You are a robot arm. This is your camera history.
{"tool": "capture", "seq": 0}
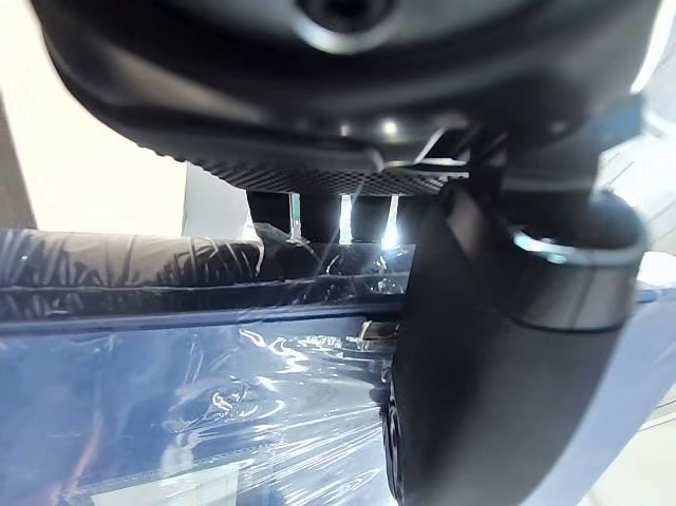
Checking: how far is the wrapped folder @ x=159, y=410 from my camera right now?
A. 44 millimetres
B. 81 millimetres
B
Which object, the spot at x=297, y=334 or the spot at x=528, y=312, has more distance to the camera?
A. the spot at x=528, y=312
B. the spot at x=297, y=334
B
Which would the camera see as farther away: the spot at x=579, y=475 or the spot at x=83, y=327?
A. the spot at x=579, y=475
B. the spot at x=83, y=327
A
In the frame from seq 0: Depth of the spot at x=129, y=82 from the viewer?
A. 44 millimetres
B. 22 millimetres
A
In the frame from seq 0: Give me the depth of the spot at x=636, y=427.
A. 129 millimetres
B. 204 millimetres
A
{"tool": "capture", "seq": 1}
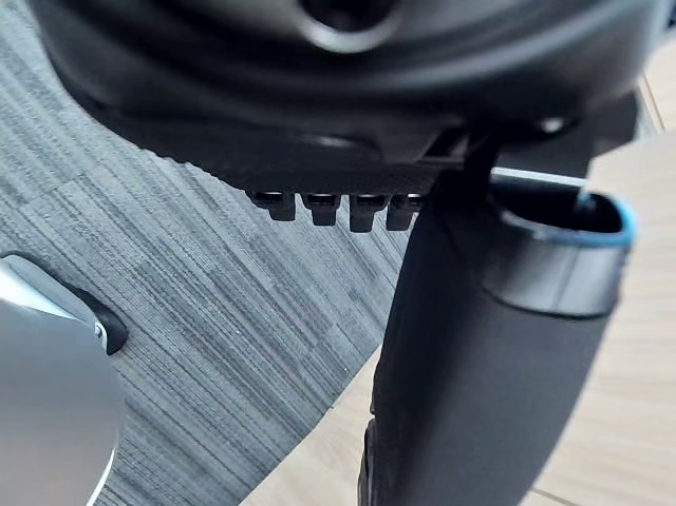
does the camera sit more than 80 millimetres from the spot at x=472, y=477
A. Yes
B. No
B
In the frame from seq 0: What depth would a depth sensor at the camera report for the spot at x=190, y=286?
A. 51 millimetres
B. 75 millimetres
B
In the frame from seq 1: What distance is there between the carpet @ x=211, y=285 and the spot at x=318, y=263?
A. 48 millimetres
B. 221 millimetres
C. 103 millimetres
B
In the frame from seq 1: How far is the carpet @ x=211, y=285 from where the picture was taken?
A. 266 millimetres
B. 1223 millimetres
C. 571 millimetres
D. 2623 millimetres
C
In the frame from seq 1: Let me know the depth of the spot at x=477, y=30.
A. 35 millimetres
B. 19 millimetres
A
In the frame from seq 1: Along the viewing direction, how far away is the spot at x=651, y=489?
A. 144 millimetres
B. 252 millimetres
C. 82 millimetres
B
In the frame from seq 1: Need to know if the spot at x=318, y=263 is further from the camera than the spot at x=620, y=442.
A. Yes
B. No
A
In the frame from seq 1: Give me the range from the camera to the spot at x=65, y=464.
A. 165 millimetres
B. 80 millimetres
A
